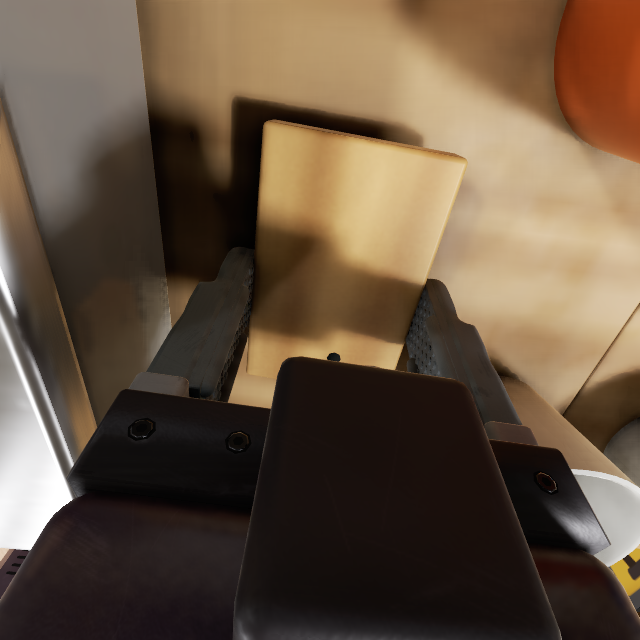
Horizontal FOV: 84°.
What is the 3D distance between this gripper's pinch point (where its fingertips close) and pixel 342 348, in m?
0.03

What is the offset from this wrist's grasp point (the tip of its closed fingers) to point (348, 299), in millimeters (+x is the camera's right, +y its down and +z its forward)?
(6, 4, -9)

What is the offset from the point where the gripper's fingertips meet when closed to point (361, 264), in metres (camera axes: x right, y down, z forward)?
(0.010, -0.009, -0.018)

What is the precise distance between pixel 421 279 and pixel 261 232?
0.07m

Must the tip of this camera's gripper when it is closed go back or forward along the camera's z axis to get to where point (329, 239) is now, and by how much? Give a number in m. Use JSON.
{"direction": "back", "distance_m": 0.022}

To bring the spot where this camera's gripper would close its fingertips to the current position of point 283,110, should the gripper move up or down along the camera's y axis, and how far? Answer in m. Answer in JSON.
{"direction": "up", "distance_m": 0.069}

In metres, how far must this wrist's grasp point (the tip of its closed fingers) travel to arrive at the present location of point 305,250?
0.03

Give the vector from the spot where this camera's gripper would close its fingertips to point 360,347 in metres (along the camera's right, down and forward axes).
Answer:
(0.012, 0.025, 0.003)

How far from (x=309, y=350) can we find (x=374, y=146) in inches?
3.45

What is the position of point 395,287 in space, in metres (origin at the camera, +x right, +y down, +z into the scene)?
(0.031, -0.013, 0.144)

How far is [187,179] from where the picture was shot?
0.15m

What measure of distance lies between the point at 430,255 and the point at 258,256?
6.7cm

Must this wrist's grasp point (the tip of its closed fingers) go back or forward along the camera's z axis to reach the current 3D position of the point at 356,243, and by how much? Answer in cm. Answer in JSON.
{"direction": "back", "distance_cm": 2.2}

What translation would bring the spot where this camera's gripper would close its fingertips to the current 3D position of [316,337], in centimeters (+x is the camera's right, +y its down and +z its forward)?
(-0.8, 2.1, 0.2)

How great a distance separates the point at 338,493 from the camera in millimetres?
40

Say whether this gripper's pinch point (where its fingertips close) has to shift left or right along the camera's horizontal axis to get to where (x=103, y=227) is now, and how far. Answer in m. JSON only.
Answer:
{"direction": "left", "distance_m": 0.071}

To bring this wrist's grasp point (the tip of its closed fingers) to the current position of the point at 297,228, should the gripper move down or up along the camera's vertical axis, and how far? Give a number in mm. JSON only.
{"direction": "up", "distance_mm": 21}

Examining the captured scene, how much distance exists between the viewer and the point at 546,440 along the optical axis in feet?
0.51

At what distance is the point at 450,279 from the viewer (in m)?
0.17

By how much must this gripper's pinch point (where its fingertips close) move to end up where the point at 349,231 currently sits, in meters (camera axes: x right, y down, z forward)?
(0.005, -0.020, -0.024)
